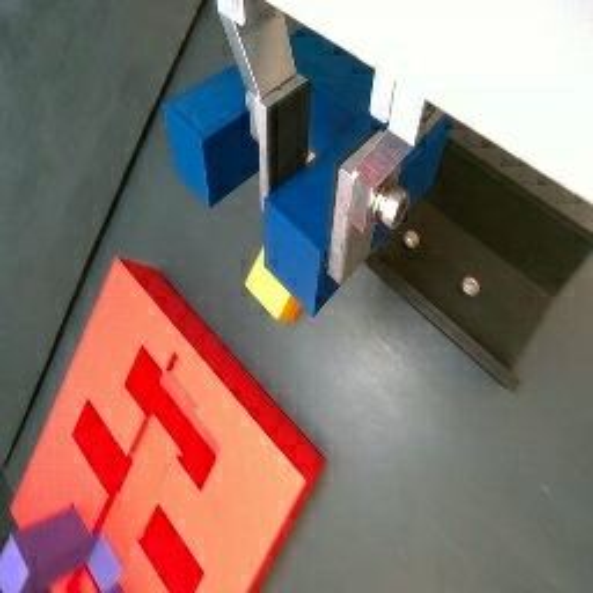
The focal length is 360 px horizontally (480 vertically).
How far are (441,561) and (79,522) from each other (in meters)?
0.31

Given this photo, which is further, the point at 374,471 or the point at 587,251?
the point at 374,471

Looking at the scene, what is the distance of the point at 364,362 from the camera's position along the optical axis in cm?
30.0

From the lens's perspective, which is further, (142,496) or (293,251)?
(142,496)

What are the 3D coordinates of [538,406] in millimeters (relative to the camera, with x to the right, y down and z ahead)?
(176, 57, 253)

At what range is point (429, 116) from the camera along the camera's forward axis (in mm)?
104

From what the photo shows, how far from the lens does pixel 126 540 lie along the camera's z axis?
0.32m

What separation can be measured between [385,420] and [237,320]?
5.92 inches

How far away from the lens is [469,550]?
0.26 meters

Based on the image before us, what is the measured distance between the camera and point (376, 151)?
0.391ft

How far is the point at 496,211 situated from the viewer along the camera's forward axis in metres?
0.25

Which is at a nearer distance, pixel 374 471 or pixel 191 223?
pixel 374 471

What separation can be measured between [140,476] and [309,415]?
157mm

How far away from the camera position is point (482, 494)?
26.2cm

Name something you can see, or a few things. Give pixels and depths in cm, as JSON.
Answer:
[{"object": "black fixture", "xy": [476, 244], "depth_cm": 26.9}]

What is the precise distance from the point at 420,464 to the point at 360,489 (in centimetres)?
5.1

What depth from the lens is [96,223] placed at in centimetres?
41.0

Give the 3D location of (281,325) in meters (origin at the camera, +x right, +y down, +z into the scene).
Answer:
(-0.007, 0.018, 0.330)
